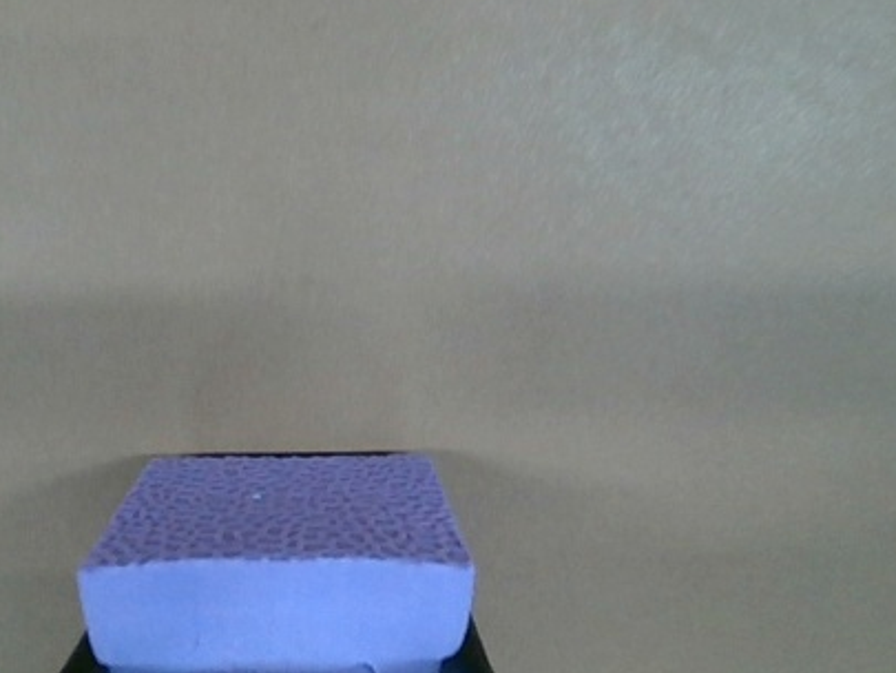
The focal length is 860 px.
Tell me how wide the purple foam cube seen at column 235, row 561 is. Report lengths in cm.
Around 5.5 centimeters, I'd say.

